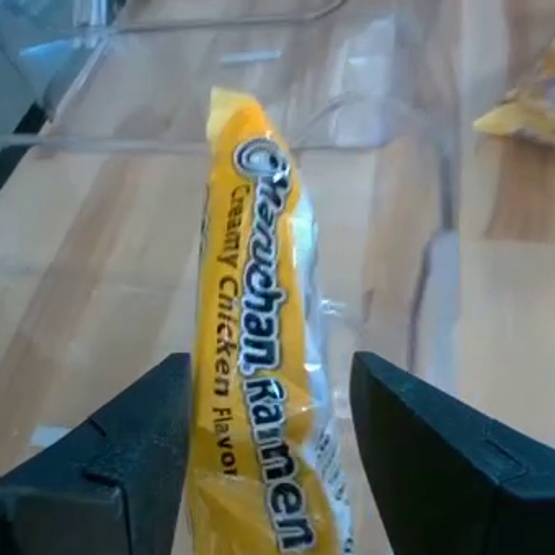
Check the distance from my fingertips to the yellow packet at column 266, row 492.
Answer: Roughly 2.4 centimetres.
